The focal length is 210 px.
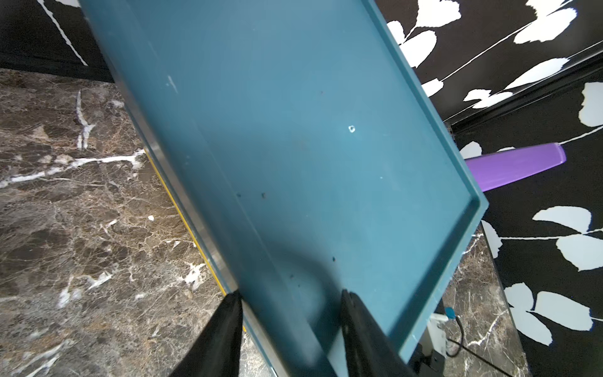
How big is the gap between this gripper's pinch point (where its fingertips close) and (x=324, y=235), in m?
0.031

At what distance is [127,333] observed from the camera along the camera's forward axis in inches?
8.83

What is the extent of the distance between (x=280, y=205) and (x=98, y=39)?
0.092 m

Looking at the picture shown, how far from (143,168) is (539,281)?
2.955ft

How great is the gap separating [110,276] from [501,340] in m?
0.759

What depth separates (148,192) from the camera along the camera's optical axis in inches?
10.42

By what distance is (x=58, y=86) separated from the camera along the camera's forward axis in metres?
0.252

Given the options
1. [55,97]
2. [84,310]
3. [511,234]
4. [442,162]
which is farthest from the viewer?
[511,234]

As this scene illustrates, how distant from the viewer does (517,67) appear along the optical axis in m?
0.441

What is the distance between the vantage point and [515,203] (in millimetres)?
574

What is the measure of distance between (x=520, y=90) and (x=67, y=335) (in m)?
0.930

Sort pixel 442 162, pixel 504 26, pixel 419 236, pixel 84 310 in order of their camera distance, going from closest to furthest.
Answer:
pixel 419 236 < pixel 442 162 < pixel 84 310 < pixel 504 26

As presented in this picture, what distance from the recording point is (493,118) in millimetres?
607

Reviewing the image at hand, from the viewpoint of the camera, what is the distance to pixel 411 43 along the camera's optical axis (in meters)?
0.338

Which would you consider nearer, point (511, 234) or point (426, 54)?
point (426, 54)

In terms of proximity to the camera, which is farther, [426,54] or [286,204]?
[426,54]

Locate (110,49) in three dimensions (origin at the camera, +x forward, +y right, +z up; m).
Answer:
(0.078, -0.069, 0.046)

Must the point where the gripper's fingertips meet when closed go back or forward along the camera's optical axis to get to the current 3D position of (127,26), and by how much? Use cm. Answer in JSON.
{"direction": "back", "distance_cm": 1.8}

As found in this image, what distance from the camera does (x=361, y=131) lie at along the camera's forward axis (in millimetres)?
129

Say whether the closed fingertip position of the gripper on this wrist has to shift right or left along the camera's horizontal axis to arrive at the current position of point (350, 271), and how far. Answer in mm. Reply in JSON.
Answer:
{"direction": "right", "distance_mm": 26}

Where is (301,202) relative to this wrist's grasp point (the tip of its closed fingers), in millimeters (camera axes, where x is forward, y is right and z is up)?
(4, 2, 42)

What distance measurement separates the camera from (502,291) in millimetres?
537

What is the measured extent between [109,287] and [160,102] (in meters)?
0.252

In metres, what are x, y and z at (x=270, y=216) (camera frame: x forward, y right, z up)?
(0.090, -0.011, -0.013)

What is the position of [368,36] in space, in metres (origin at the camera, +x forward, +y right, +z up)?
(0.157, 0.054, 0.101)

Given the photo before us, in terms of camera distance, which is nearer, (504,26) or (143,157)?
(143,157)

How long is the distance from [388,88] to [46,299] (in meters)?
0.359
